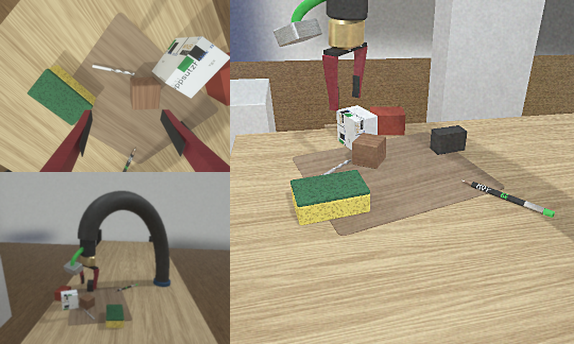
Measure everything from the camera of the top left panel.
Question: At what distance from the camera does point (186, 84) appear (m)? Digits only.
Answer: 0.142

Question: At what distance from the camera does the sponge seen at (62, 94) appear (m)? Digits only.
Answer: 0.182

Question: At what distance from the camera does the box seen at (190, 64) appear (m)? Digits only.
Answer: 0.132

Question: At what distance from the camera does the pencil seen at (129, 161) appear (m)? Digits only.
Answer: 0.282

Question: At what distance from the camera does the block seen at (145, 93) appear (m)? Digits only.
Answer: 0.170

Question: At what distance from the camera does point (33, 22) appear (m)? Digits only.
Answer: 0.175

